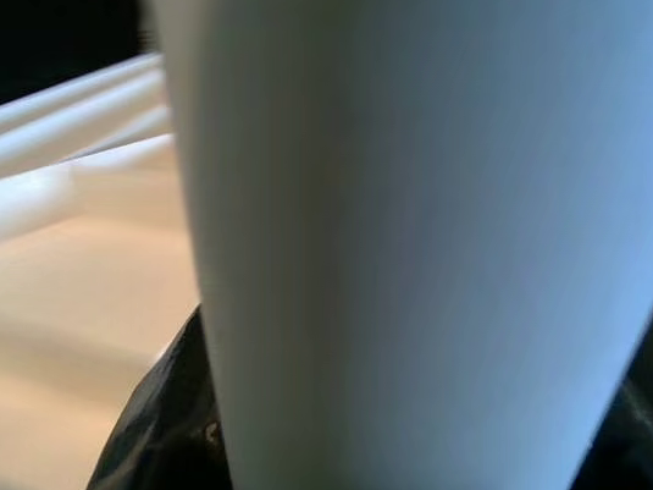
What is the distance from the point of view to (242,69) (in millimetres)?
43

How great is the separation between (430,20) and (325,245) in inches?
0.87

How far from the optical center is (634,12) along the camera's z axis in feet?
0.14

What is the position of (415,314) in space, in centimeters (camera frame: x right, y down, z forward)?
(0.9, 0.7, 5.1)

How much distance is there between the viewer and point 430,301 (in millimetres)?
51

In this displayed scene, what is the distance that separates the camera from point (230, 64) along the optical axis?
4.2cm

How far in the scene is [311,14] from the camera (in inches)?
1.56

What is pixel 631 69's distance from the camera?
44 mm

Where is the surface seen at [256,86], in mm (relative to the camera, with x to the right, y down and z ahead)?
(-6, -14, 43)

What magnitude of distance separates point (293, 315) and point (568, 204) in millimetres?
31

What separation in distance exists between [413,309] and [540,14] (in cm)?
2.9

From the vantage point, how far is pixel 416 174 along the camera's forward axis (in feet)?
0.15

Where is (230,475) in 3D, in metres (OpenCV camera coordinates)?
(-0.012, 0.029, 0.062)

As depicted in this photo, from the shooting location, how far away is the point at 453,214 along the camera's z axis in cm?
4.7

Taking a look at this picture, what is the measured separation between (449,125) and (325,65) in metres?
0.01

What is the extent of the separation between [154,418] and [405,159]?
45 millimetres

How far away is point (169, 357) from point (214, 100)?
4.4 cm

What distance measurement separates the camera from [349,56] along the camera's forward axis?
0.04 m
